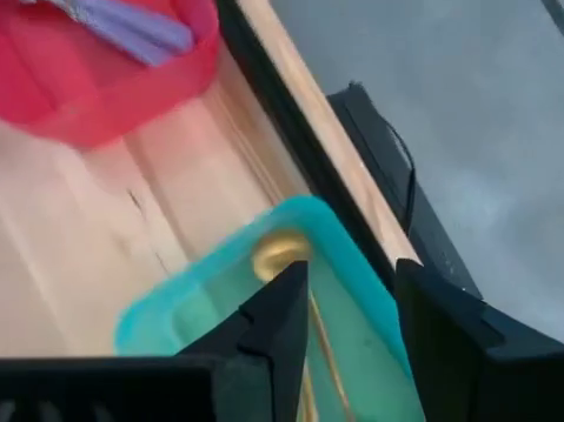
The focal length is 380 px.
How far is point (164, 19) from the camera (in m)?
0.268
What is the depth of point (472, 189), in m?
1.222
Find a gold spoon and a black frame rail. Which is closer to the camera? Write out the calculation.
Gold spoon: pixel (280, 253), depth ≈ 23.7 cm
Black frame rail: pixel (289, 128), depth ≈ 27.3 cm
Depths: 23.7 < 27.3
Closer to the camera: gold spoon
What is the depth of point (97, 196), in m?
0.252
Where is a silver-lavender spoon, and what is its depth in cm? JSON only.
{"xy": [111, 22], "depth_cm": 25.8}
